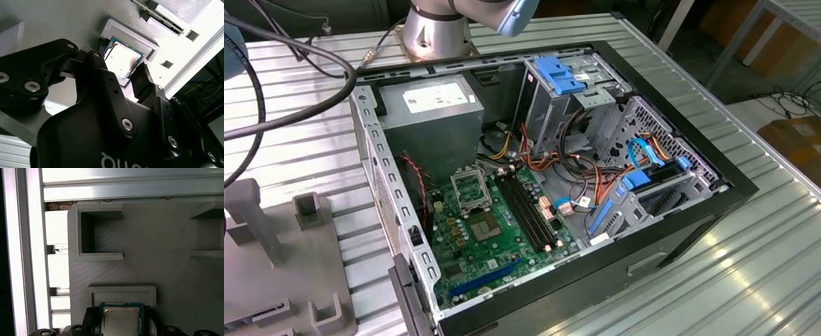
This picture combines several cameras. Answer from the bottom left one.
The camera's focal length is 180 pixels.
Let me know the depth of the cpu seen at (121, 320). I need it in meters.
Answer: 0.150 m.
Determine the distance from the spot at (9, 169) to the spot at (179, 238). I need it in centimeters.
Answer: 16.7 cm.
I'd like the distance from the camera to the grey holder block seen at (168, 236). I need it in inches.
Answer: 6.2 in.
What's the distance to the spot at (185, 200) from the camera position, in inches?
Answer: 6.5 in.
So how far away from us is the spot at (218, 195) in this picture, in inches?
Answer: 6.5 in.
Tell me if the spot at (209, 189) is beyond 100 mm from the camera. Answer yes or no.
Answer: Yes.
